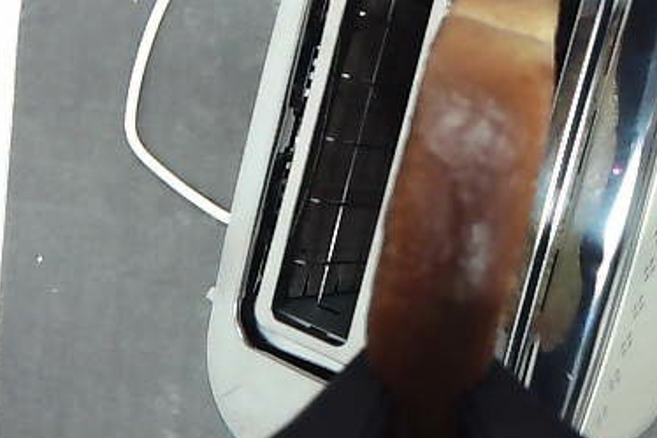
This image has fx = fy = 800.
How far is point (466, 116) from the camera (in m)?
0.093
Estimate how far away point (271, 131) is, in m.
0.309
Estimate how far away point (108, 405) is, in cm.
60.2
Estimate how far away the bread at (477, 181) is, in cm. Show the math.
Physical size ≈ 1.6 cm
Edge pixels: (401, 165), (532, 193)
Apparent size = sqrt((532 - 401)^2 + (193 - 165)^2) = 134 px
Distance from the camera = focal length * physical size / apparent size = 800 * 1.6 / 134 = 9.6 cm
